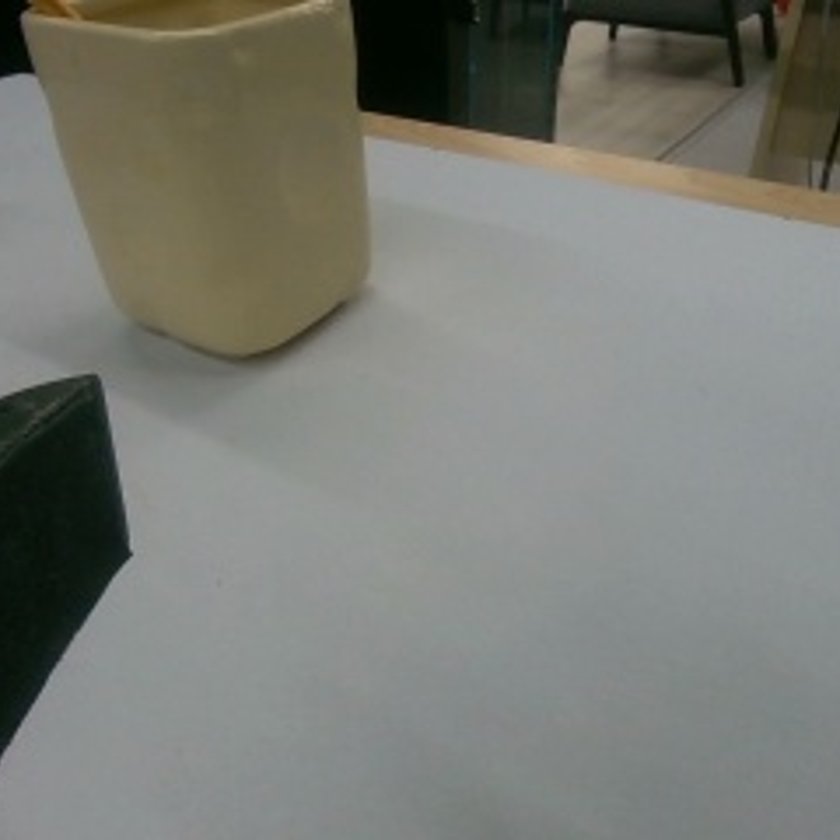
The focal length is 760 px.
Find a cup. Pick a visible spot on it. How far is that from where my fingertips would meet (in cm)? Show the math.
Where the fingertips would meet: pixel (503, 464), depth ≈ 11.2 cm
Cup: pixel (211, 166), depth ≈ 22.7 cm
Ahead = object depth - fingertip depth = 22.7 - 11.2 = 11.5 cm
Right of the fingertips ≈ -7.8 cm
Down from the fingertips ≈ -8.2 cm
Distance = sqrt(ahead^2 + right^2 + down^2) = sqrt(11.5^2 + (-7.8)^2 + (-8.2)^2) = 16.1 cm
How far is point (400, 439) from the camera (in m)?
0.242
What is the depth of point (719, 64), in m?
3.247
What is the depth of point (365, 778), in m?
0.155
